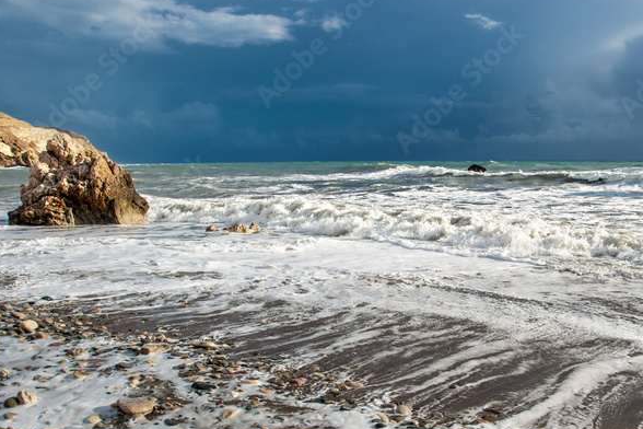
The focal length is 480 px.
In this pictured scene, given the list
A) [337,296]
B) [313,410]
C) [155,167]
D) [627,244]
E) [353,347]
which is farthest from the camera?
[155,167]

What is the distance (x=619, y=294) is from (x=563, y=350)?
2.01m

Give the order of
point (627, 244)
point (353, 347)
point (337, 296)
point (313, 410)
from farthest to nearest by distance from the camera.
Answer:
1. point (627, 244)
2. point (337, 296)
3. point (353, 347)
4. point (313, 410)

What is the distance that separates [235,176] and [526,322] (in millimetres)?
31548

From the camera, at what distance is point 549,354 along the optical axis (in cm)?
333

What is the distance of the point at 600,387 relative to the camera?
277 cm

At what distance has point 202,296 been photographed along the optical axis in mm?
5185

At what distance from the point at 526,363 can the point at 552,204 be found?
1298 cm

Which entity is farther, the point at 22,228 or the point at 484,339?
the point at 22,228

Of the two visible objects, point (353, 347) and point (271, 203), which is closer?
point (353, 347)

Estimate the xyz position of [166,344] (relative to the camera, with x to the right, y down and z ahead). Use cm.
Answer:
(-116, 101, 378)

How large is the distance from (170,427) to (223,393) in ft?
1.44

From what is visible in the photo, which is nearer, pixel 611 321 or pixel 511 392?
pixel 511 392

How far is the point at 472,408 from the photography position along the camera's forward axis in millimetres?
2614

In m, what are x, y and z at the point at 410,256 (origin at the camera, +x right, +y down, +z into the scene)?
(1.40, 0.67, 7.25)

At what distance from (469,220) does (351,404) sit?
6.93 m

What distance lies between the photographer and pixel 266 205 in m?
13.1

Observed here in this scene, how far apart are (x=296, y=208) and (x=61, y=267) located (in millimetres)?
6220

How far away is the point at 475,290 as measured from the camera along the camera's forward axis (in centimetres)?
514

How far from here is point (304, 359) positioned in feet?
11.2

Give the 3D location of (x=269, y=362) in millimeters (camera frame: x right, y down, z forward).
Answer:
(-352, 1057, 3374)

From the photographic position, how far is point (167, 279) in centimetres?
597

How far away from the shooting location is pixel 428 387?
2917 mm
